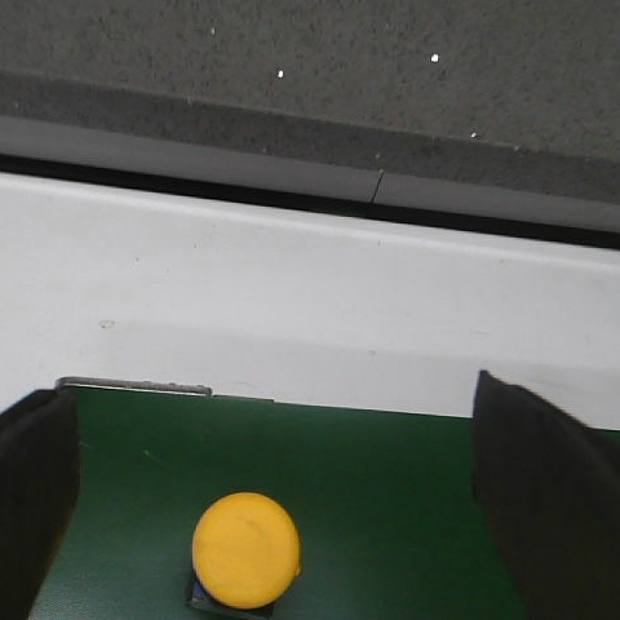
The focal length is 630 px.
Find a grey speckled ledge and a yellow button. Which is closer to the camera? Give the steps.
Grey speckled ledge: at (313, 66), depth ≈ 44.1 cm
Yellow button: at (246, 549), depth ≈ 22.3 cm
Depths: 22.3 < 44.1
Closer to the camera: yellow button
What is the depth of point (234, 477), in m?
0.309
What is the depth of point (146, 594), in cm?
27.8
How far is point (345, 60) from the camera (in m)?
0.449
